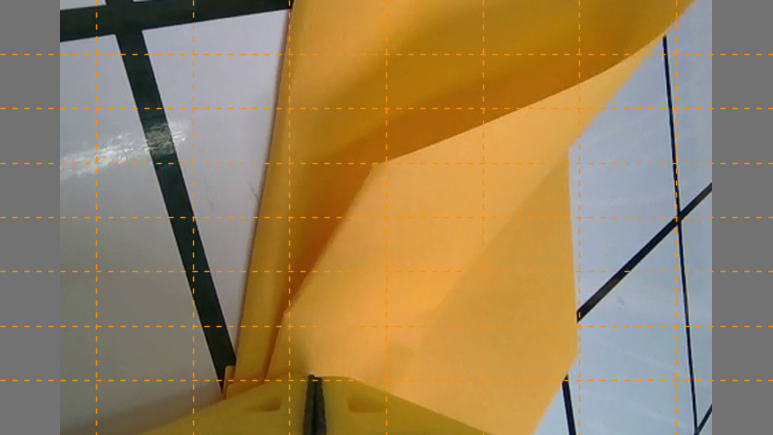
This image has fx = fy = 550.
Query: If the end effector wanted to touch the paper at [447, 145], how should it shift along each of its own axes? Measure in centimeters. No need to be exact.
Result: right by 2 cm / up by 4 cm / forward by 2 cm
